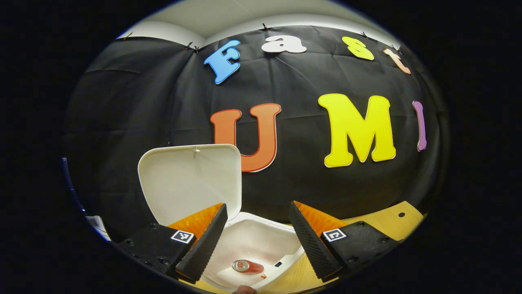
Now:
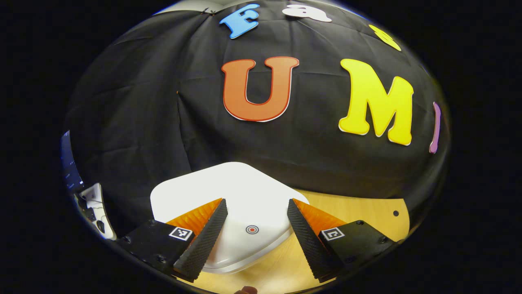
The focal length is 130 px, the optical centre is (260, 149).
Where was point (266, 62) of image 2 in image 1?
[251, 111]
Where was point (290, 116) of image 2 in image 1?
[280, 163]
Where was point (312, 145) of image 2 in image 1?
[304, 185]
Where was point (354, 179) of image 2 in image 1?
[350, 205]
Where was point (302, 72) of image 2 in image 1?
[285, 118]
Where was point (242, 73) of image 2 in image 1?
[230, 125]
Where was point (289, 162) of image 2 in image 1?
[286, 204]
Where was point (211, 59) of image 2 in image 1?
[199, 108]
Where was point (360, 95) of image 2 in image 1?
[340, 130]
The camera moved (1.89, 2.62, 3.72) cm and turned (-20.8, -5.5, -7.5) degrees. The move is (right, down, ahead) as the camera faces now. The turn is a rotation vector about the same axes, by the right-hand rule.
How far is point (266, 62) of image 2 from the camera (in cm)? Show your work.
Match in image 1: (251, 111)
Lens distortion: too large to triangulate
Depth by eye ≈ 38.6 cm
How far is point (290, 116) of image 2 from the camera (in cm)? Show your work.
Match in image 1: (280, 163)
Lens distortion: too large to triangulate
Depth by eye ≈ 44.5 cm
